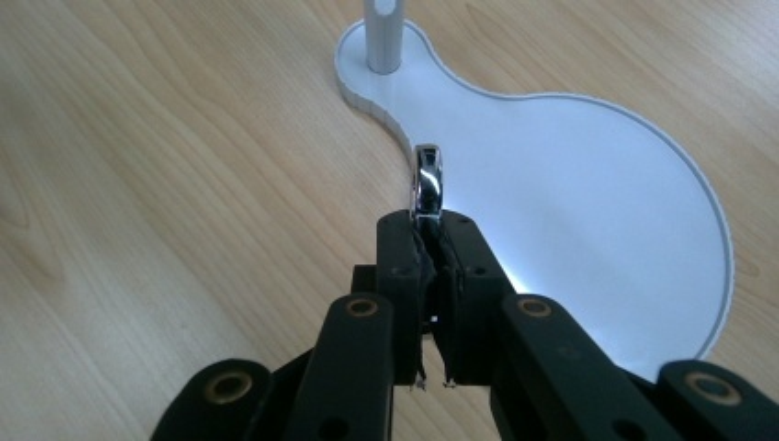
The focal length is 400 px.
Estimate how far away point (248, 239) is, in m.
0.22
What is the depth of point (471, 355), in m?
0.08
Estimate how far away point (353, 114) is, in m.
0.24
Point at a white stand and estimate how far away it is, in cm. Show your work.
Location: (585, 193)
Endpoints: (346, 31), (726, 311)
Size in pixels = sqrt((726 - 346)^2 + (311 - 31)^2) = 472 px
Real size ≈ 25.8 cm
Depth = focal length * real size / size in pixels = 400 * 25.8 / 472 = 21.9 cm
